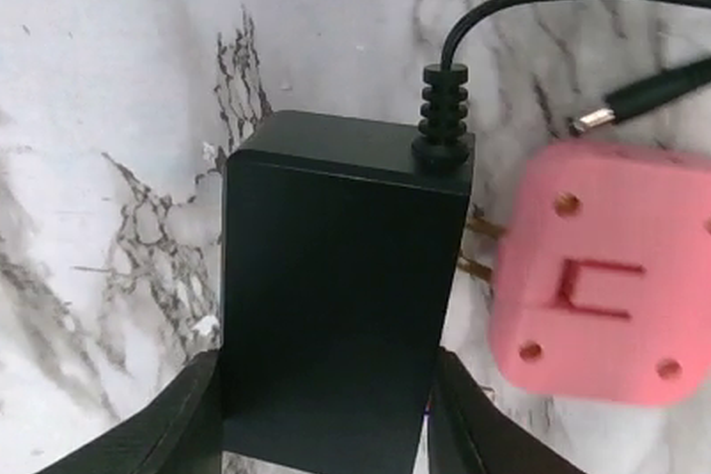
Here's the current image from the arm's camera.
How far should the jaws open to grab the black adapter plug, in millimetres? 45 mm
I want the one farther from the camera, the black adapter plug or the pink square socket block. the pink square socket block
How long is the black adapter plug, as best you can tell, in millimetres? 79 mm
